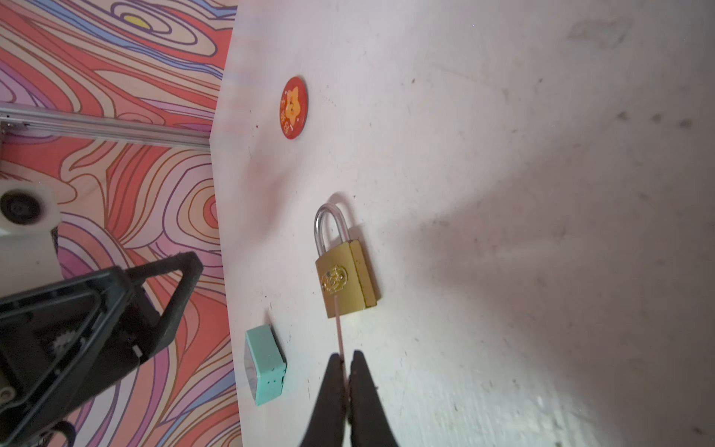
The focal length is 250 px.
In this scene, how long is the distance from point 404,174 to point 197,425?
0.676 m

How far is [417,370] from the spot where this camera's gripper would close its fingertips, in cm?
6.0

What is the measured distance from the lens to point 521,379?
9.3 cm

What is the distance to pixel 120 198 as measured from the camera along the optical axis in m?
0.567

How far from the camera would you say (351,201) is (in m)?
0.171

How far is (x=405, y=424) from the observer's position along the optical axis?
140mm

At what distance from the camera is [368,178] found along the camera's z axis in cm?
15.6

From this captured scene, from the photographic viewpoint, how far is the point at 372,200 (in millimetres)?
154

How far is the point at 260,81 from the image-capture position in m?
0.309

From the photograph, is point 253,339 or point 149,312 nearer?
point 149,312

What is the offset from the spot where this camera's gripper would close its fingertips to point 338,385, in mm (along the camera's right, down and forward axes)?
(0, -4, -19)

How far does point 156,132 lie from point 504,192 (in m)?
0.768

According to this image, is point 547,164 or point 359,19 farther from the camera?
point 359,19

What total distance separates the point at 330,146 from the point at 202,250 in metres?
0.566

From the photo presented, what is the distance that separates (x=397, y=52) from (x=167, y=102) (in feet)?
2.073

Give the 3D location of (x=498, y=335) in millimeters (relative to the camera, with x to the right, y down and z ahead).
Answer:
(61, 41, 98)

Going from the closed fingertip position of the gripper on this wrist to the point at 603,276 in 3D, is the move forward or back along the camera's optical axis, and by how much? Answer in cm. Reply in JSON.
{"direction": "back", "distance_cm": 2.0}

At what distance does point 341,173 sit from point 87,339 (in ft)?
0.530

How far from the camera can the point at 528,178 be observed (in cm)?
8.7

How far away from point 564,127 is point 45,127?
2.729ft

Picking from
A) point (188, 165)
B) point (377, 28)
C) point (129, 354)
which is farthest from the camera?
point (188, 165)

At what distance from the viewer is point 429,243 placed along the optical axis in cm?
12.2

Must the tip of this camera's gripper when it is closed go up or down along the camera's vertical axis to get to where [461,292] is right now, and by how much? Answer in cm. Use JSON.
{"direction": "up", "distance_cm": 2.2}

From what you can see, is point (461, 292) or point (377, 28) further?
point (377, 28)

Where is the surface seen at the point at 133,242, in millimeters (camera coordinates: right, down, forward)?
(-466, 41, 558)

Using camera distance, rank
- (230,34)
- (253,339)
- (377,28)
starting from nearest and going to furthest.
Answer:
(377,28) < (253,339) < (230,34)

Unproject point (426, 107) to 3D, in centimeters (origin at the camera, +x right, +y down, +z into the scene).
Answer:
(4.0, -5.1, 12.0)
